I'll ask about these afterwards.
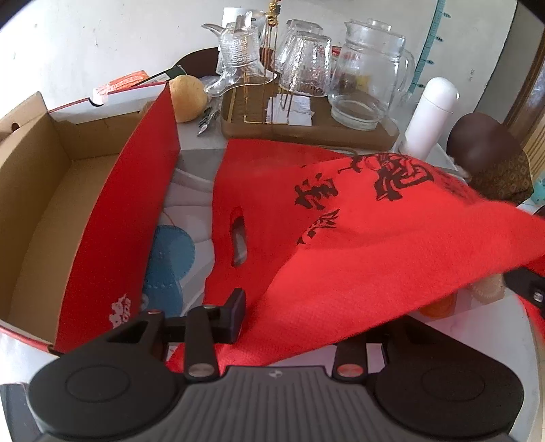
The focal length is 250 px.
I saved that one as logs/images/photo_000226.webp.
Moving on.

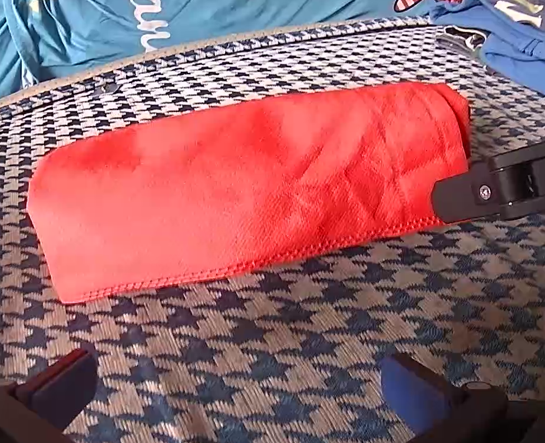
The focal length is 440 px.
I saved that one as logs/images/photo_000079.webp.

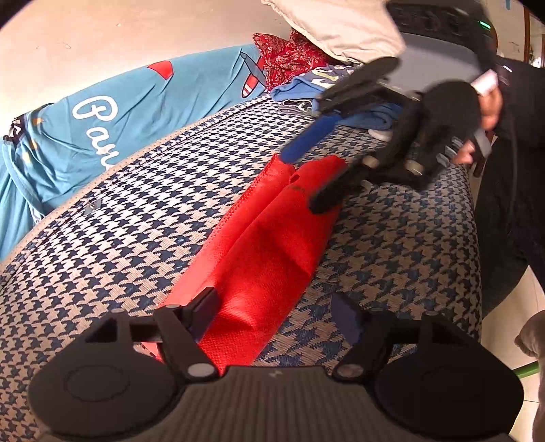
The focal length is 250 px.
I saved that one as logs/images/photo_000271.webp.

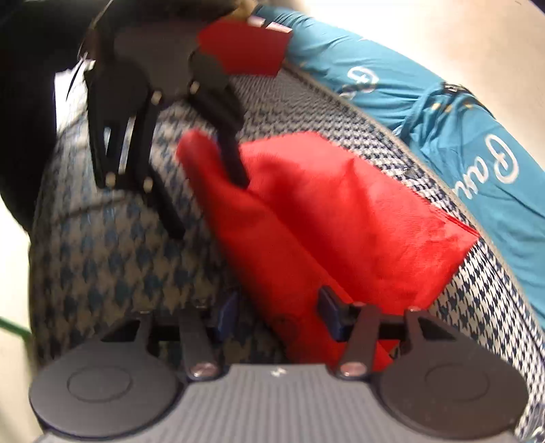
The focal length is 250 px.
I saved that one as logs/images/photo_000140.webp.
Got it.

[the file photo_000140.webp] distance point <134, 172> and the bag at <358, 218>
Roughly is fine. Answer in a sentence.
The real-world distance between point <134, 172> and the bag at <358, 218> is approximately 168 mm.
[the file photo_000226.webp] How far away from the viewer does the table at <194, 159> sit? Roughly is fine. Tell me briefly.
The table at <194, 159> sits 381 mm from the camera.
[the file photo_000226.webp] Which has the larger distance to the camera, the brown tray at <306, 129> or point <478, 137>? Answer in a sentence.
Looking at the brown tray at <306, 129> and point <478, 137>, the one further back is point <478, 137>.
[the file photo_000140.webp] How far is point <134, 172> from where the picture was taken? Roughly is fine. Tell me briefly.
Point <134, 172> lies at roughly 139 mm from the camera.
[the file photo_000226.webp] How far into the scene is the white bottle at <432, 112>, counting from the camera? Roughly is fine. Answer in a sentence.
Looking through the camera, the white bottle at <432, 112> is about 369 mm away.
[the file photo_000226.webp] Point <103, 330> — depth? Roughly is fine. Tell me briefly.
The distance from the camera to point <103, 330> is 163 mm.
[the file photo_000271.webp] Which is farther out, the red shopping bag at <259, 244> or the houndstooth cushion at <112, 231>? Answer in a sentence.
Ranking the red shopping bag at <259, 244> and the houndstooth cushion at <112, 231> by depth, the farther comes out as the houndstooth cushion.
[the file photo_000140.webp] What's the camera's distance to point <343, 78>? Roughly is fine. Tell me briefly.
Point <343, 78> appears at a camera distance of 457 mm.
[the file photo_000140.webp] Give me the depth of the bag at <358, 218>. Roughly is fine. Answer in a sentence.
The distance between the lens and the bag at <358, 218> is 198 mm.
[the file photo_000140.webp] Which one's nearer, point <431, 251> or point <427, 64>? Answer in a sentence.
Looking at point <431, 251> and point <427, 64>, what sits nearer the lens is point <431, 251>.
